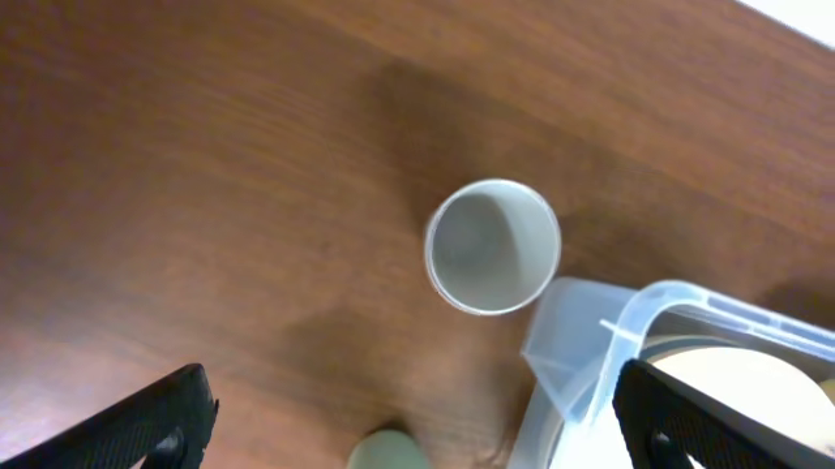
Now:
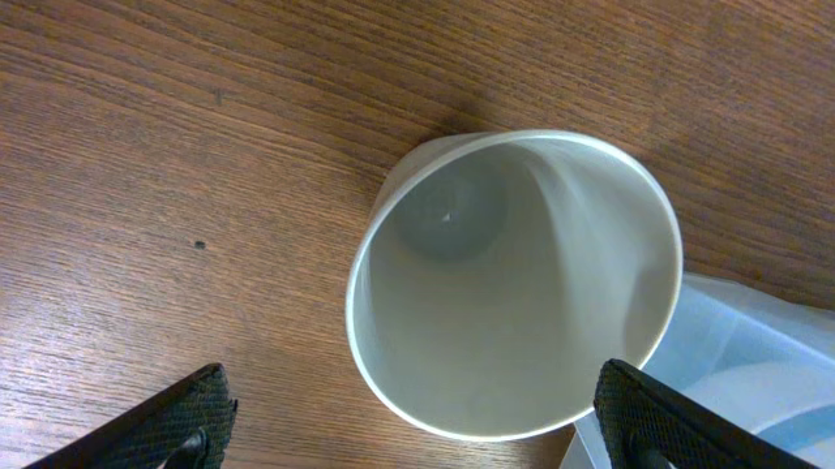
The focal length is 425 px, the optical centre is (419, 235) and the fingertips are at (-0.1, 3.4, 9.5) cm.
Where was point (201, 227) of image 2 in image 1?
[327, 237]
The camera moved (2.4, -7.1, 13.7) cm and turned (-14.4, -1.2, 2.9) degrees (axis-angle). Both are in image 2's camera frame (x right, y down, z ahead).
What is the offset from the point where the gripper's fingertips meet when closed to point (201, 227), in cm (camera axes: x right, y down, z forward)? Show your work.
Same point in image 1: (327, 237)
Lens distortion: small
With the camera's turn undone = (327, 237) rotated by (14.4, 1.2, -2.9) degrees = (331, 133)
Parallax in x = 331 - 201 = 130 px
Pixels from centre = 331 - 419 = -88 px
Depth = (focal length * move right - pixels from centre * move ahead) / parallax = (425 * 2.4 - (-88) * 13.7) / 130 = (1020 - (-1205.6)) / 130 = 2225.6 / 130 = 17.1 cm
Right of the camera = (x - centre x) * depth / focal length = (201 - 419) * 17.1 / 425 = -8.8 cm
Down from the camera = (y - centre y) * depth / focal length = (227 - 235) * 17.1 / 425 = -0.3 cm
From the fingertips = (right, down, depth) - fingertips = (-8.8, -0.3, 17.1) - (-0.1, 3.4, 9.5) = (-8.7, -3.7, 7.6) cm
Would closing now pinch that exact spot? no
